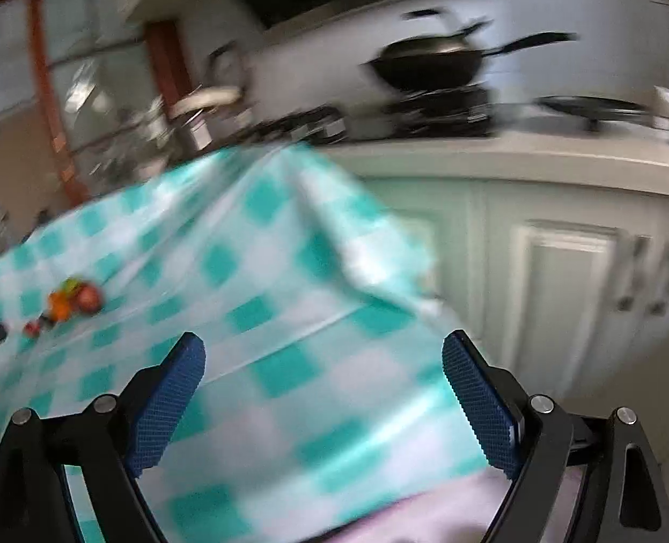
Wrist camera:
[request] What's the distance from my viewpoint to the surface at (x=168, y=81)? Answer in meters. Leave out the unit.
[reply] 1.417
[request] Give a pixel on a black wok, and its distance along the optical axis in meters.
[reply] (x=431, y=61), 0.531 metres
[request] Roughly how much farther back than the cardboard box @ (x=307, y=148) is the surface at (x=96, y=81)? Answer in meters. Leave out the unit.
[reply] not in view
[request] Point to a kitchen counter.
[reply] (x=565, y=155)
